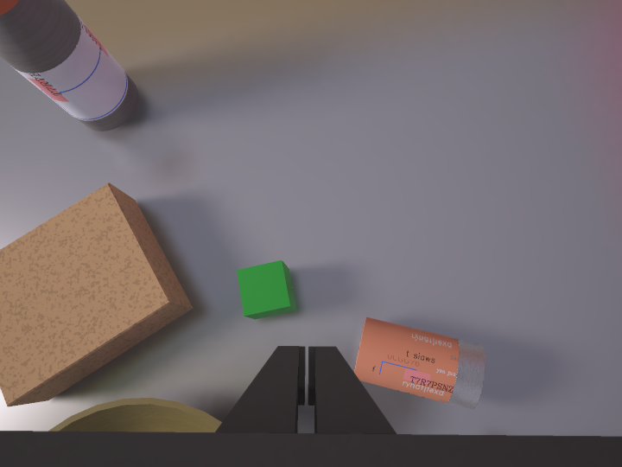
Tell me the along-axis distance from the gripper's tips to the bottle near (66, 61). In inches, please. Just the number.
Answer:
6.0
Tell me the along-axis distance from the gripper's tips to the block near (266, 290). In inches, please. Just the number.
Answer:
3.7
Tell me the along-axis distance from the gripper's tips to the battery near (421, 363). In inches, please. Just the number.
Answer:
2.3
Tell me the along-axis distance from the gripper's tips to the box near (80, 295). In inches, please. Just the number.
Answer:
3.8
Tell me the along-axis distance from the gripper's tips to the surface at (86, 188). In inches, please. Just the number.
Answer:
6.8
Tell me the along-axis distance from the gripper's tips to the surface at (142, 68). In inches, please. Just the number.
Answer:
9.0
